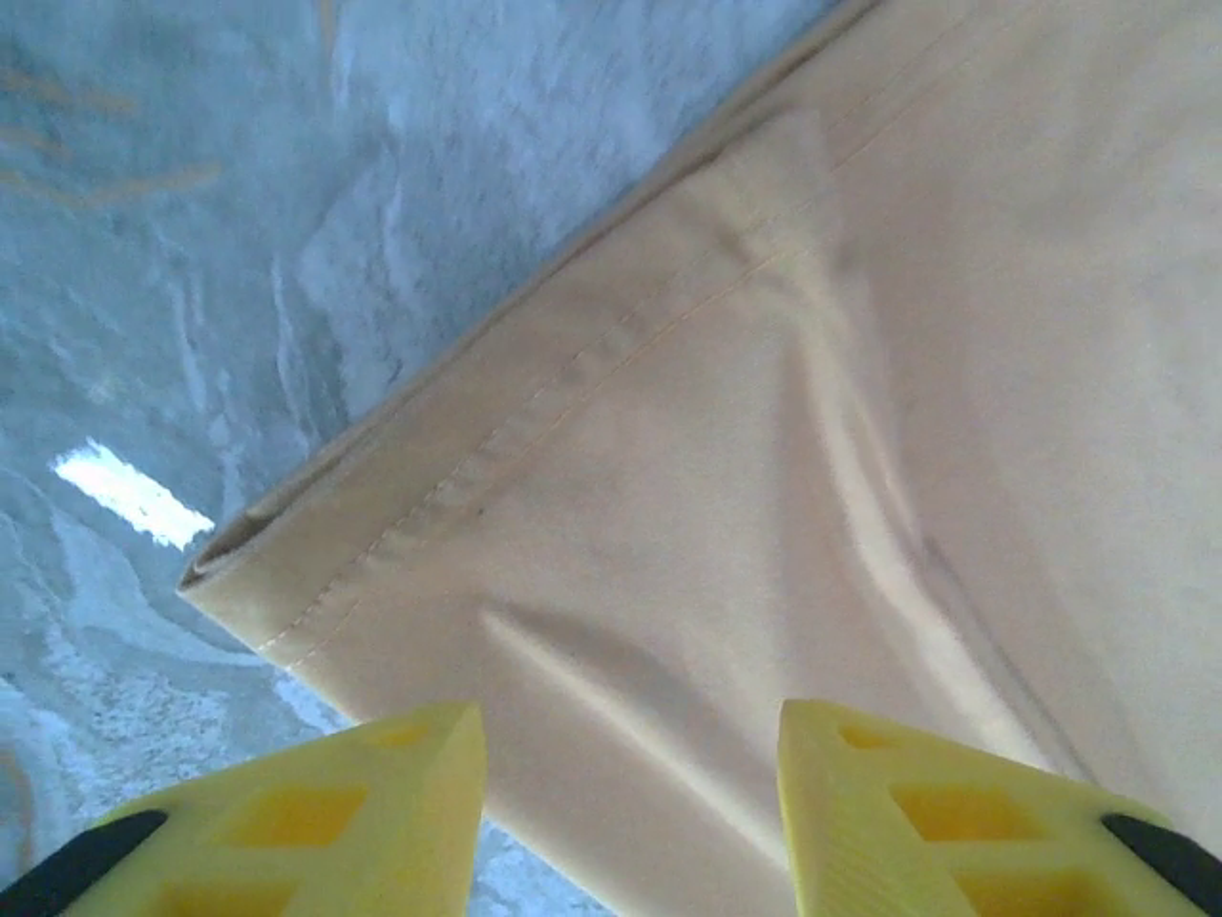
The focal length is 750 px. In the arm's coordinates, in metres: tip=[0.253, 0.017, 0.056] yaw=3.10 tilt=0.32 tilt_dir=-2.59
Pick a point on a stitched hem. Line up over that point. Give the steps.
Stitched hem: pixel (499, 440)
Where the gripper would land: (568, 599)
Gap right in the picture ~ -0.011 m
Gap up in the picture ~ 0.030 m
Picture right, in the arm's axes = (cos(yaw), sin(yaw)) = (cos(3.10), sin(3.10)) = (-0.999, 0.042)
Picture up, in the arm's axes = (-sin(yaw), cos(yaw)) = (-0.042, -0.999)
Move = gap right * picture right + gap up * picture up = -0.011 * (-0.999, 0.042) + 0.030 * (-0.042, -0.999) = (0.010, -0.030) m
Goal = tip + move = (0.253, 0.017) + (0.010, -0.030) = (0.263, -0.013) m
Length of the move = sqrt(0.010**2 + (-0.030)**2) = 0.032 m
Lined up already (within 0.02 m)? 0.032 >= 0.02, so no
